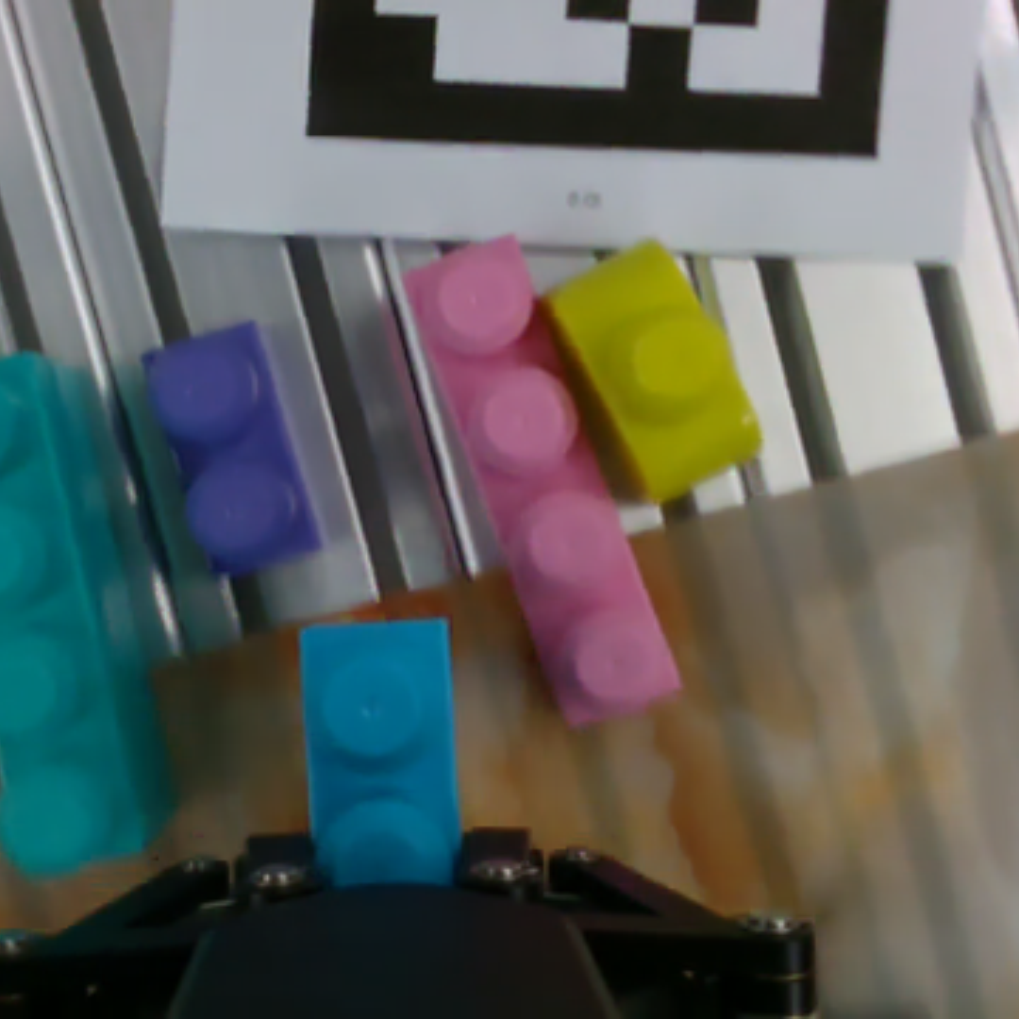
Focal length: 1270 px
Hmm, which would you say is smaller in real life, the blue brick near (29, 570) or the small purple brick near (210, 392)?
The small purple brick.
Is the long pink brick near (590, 612) narrow enough to fit in a gripper that opens to 5.5 centimetres?
Yes.
Is the yellow brick near (646, 343) narrower than 2 centimetres or not?
No.
Given the blue brick near (29, 570), is the small purple brick near (210, 392) down or up from it in the picture?
Up.
Please say whether the yellow brick near (646, 343) appears left or right of the blue brick near (29, 570) in the photo.
Right.
